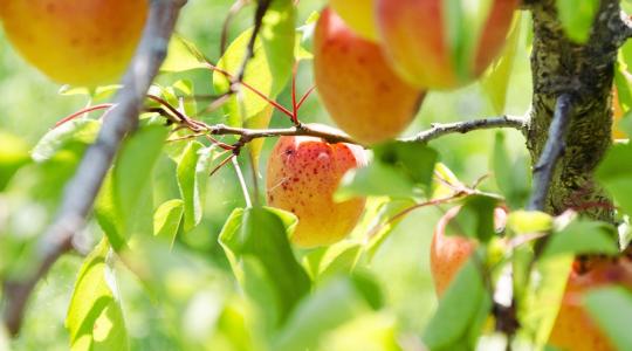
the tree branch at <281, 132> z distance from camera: 85 centimeters
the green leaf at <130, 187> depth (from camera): 65 centimeters
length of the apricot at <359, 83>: 5 centimeters
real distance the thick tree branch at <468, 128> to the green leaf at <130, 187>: 26 centimeters
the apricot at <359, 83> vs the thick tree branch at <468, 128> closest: the apricot
